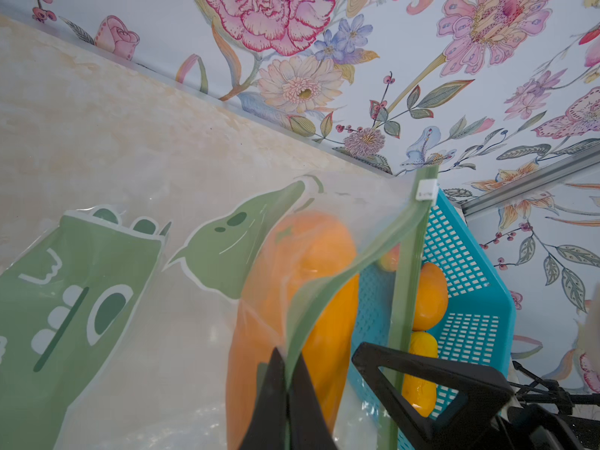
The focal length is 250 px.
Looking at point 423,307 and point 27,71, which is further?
point 423,307

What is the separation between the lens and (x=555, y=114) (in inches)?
19.96

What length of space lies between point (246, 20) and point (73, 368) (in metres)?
0.406

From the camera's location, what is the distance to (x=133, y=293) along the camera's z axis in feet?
0.822

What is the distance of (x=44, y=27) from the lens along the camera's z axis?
30.0cm

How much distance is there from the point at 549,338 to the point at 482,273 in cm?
32.7

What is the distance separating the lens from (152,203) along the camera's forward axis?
0.291 metres

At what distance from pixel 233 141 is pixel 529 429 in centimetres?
40.1

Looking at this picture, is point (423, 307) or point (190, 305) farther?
point (423, 307)

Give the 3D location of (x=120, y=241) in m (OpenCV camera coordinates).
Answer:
(-0.192, 0.016, 0.259)

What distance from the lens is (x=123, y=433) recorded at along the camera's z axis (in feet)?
0.699

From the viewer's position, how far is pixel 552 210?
65.7 centimetres

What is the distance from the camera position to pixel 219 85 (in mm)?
405

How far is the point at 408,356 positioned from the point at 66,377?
26.9cm

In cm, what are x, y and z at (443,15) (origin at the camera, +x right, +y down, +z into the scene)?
(18.9, -26.1, 33.9)

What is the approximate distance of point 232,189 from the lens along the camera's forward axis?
35.7cm
